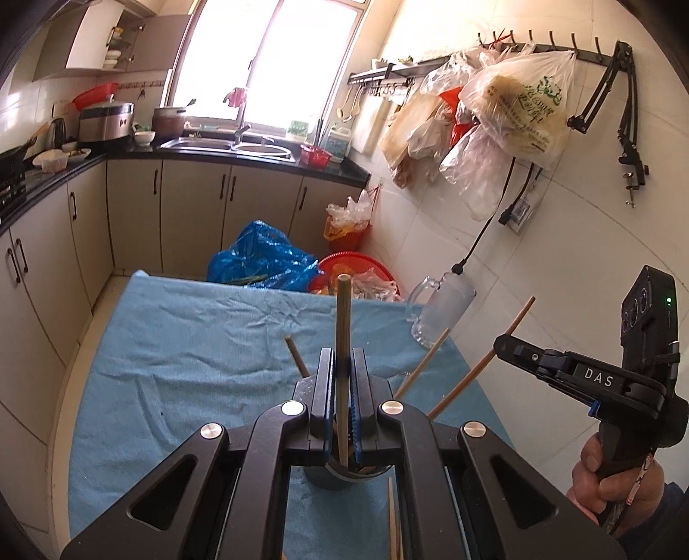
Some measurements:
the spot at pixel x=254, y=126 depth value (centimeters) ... 147
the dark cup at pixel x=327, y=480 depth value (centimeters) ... 23
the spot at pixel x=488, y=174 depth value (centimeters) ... 58
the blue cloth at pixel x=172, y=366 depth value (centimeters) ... 31
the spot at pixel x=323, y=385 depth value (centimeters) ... 9
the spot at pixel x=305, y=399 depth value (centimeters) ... 9
